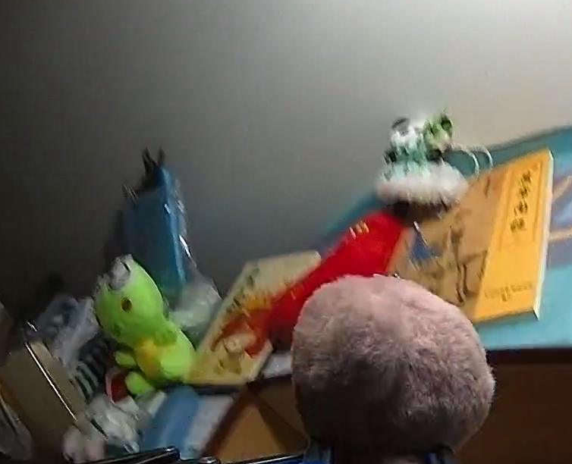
### What is the distance between the camera and the spot at pixel (x=312, y=371)?
5.0 in

### Length of the straight line joining the spot at pixel (x=312, y=371) and the spot at pixel (x=244, y=296)?
25.0 in

### What's the spatial distance between the spot at pixel (x=346, y=167) and the spot at pixel (x=136, y=221)?
13.8 in

